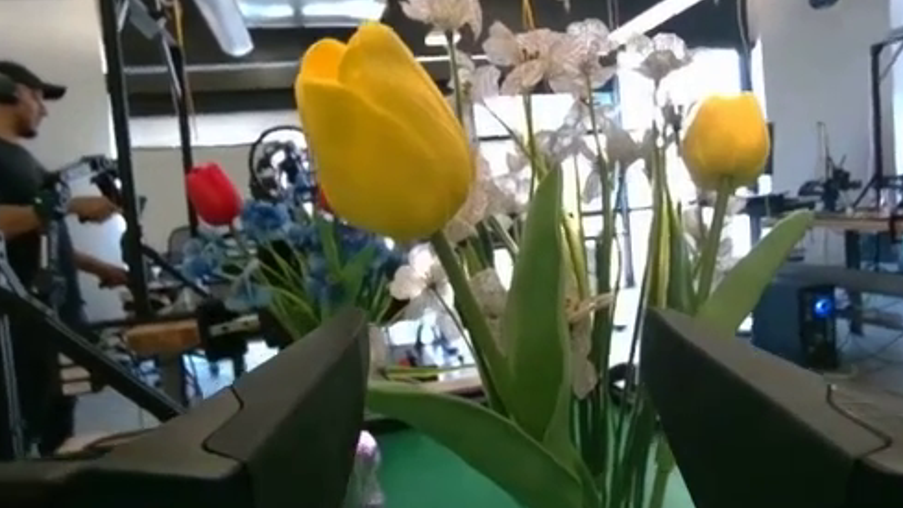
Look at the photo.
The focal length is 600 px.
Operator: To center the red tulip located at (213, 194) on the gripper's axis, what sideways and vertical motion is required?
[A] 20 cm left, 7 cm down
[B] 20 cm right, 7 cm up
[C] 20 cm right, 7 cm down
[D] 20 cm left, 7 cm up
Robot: [A] 20 cm left, 7 cm down
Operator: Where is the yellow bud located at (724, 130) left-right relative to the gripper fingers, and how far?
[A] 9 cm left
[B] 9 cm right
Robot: [B] 9 cm right
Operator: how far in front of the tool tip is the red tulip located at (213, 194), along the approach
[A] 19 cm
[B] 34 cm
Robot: [B] 34 cm
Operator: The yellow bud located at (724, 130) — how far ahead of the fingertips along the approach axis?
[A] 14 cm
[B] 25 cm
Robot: [A] 14 cm
